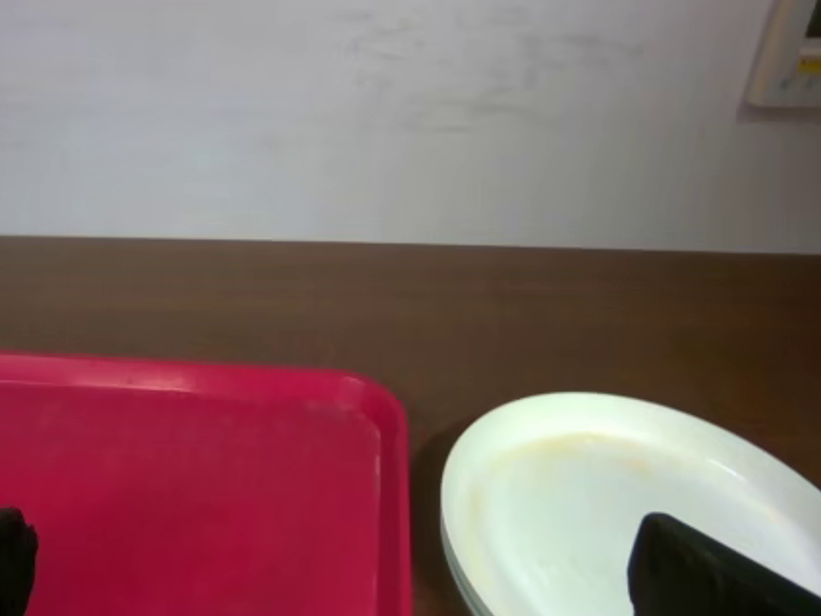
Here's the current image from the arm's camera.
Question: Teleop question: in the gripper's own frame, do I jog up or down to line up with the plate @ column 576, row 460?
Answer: down

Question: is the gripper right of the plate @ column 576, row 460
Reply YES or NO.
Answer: NO

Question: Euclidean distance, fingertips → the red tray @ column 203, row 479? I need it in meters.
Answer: 0.262 m

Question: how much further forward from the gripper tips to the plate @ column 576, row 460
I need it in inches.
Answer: 8.1 in

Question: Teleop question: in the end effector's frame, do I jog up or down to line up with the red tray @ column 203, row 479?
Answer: down

